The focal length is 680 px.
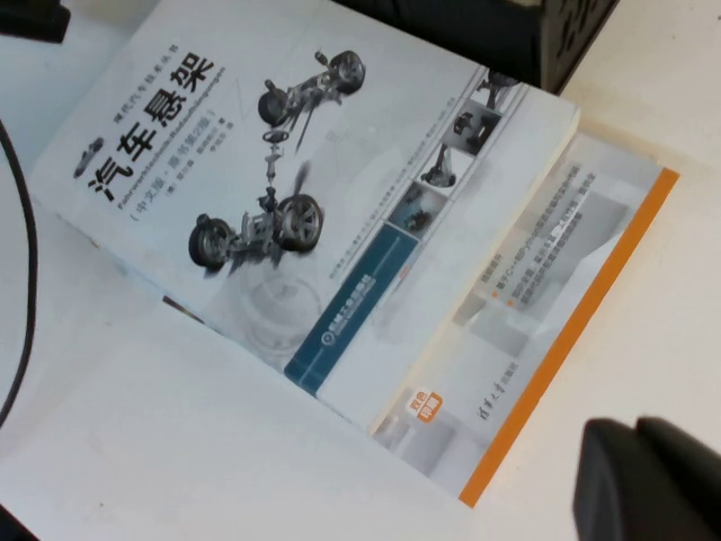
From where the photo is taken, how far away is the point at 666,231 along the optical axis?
0.358 m

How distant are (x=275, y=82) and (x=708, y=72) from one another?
0.780 feet

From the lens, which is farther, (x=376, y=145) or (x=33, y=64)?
(x=33, y=64)

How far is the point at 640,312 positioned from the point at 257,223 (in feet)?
0.656

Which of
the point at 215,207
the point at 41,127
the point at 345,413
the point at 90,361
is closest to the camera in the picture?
the point at 345,413

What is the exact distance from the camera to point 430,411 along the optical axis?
330 mm

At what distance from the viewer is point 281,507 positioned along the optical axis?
0.360 meters

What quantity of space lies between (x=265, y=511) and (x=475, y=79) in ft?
0.814

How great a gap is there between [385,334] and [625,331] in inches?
4.88

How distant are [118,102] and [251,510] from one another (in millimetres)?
240

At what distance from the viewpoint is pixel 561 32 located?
1.135ft

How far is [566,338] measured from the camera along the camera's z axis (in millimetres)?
324

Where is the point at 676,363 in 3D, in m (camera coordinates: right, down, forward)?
(0.156, 0.038, 0.337)

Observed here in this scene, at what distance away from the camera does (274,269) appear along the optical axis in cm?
34.5

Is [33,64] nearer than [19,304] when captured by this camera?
No

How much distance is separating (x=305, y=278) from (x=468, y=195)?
0.294 ft

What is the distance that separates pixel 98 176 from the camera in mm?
385

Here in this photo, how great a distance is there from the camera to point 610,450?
0.103 meters

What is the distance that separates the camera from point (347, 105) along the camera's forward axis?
0.358 metres

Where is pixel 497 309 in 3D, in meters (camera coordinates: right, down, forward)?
(0.069, 0.012, 0.335)

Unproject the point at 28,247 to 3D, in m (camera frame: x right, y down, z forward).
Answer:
(-0.212, -0.025, 0.446)

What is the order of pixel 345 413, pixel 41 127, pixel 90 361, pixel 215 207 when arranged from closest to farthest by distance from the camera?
pixel 345 413 < pixel 215 207 < pixel 90 361 < pixel 41 127

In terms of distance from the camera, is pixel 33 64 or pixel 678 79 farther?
pixel 33 64
